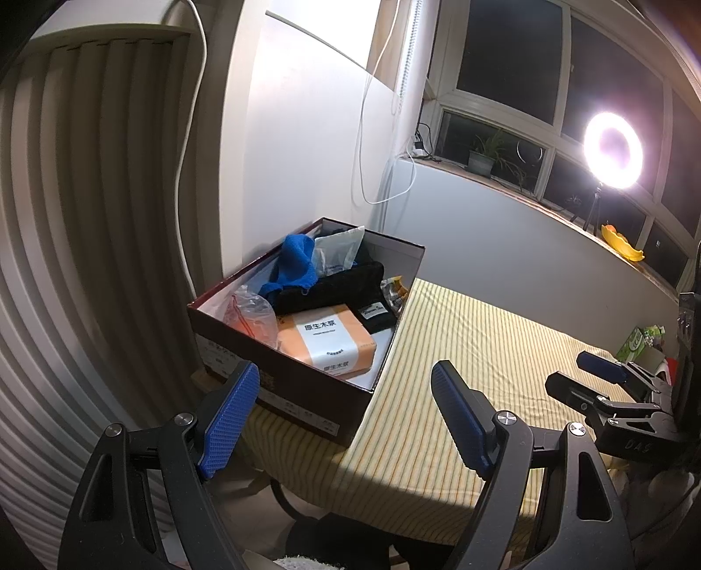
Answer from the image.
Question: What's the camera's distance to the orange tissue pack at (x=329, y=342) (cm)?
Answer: 28 cm

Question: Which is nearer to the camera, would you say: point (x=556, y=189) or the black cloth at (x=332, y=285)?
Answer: the black cloth at (x=332, y=285)

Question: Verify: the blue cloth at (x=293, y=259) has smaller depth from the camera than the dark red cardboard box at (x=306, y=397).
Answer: no

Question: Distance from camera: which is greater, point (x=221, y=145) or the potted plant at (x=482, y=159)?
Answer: the potted plant at (x=482, y=159)

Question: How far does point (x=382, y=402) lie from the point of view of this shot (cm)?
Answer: 28 cm

